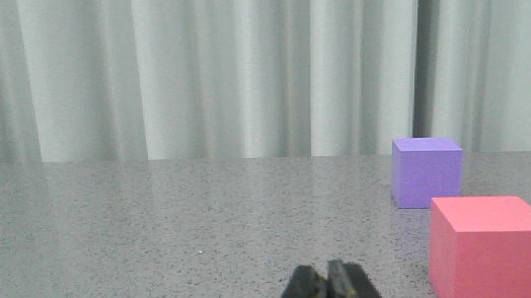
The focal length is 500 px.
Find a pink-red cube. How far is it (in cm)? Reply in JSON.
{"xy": [494, 247], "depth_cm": 28.8}
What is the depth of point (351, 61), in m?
0.69
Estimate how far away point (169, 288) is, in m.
0.35
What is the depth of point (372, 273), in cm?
36.5
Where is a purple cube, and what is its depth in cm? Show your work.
Pixel: (427, 163)
Endpoints: (392, 172), (460, 172)
Size in pixels = 460 - 392 = 68 px
Actual size: about 6.6 cm
Distance = focal length * actual size / size in pixels = 500 * 6.6 / 68 = 48.5 cm
